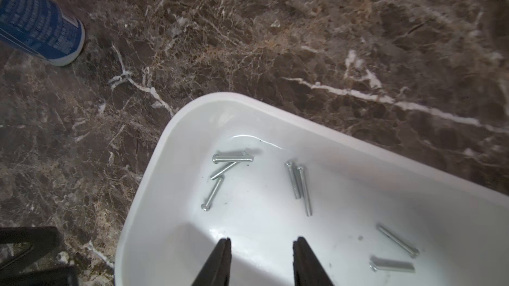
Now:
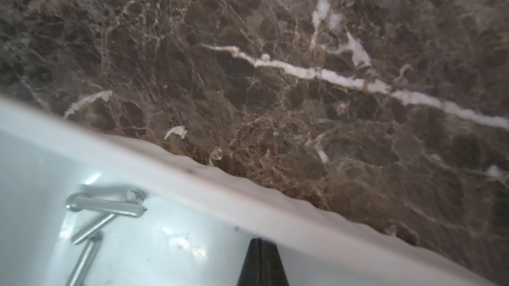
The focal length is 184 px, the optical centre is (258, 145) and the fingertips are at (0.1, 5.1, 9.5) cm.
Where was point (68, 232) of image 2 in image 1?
[207, 174]
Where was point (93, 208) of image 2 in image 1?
[225, 160]
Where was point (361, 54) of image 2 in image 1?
[375, 81]
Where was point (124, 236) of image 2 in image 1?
[236, 177]
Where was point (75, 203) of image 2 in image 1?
[216, 158]
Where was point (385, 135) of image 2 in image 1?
[391, 127]
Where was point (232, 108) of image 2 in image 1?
[298, 111]
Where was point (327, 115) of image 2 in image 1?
[354, 115]
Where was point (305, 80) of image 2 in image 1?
[341, 96]
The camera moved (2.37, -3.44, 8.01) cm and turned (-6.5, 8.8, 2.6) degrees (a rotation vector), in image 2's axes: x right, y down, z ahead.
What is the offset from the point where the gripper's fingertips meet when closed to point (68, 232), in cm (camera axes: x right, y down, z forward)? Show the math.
Same point in image 1: (207, 174)
Lens distortion: small
Without the rotation = (207, 174) rotated by (6.5, -8.8, -2.6) degrees = (177, 157)
Parallax in x = 177 - 68 = 109 px
Pixels from centre = 177 - 258 = -81 px
Depth = (focal length × move right - pixels from centre × move ahead) / parallax = (184 × 2.37 - (-81) × 8.01) / 109 = (436.08 - (-648.81)) / 109 = 1084.89 / 109 = 10.0 cm
Right of the camera ≈ -10.4 cm
Down from the camera ≈ 4.4 cm
From the fingertips = (right, down, depth) - fingertips = (-10.4, 4.4, 10.0) - (0.1, 5.1, 9.5) = (-10.5, -0.7, 0.5) cm
Between the fingers? no
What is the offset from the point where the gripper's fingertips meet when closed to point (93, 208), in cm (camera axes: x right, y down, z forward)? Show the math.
Same point in image 1: (225, 160)
Lens distortion: small
Without the rotation = (225, 160) rotated by (6.5, -8.8, -2.6) degrees = (195, 141)
Parallax in x = 195 - 93 = 102 px
Pixels from centre = 195 - 258 = -63 px
Depth = (focal length × move right - pixels from centre × move ahead) / parallax = (184 × 2.37 - (-63) × 8.01) / 102 = (436.08 - (-504.63)) / 102 = 940.71 / 102 = 9.2 cm
Right of the camera ≈ -8.3 cm
Down from the camera ≈ 3.0 cm
From the fingertips = (right, down, depth) - fingertips = (-8.3, 3.0, 9.2) - (0.1, 5.1, 9.5) = (-8.4, -2.1, -0.3) cm
Between the fingers? no
